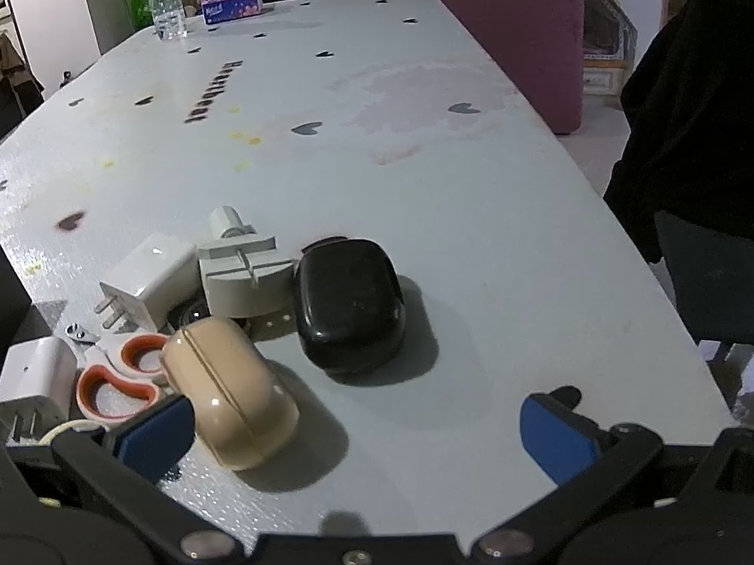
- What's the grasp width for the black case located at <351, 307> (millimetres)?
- 51 millimetres
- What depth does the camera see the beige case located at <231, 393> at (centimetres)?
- 18.2 centimetres
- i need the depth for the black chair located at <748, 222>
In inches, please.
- 29.2 inches
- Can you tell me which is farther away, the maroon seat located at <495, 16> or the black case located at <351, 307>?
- the maroon seat
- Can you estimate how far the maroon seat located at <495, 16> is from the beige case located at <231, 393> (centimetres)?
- 181.0 centimetres
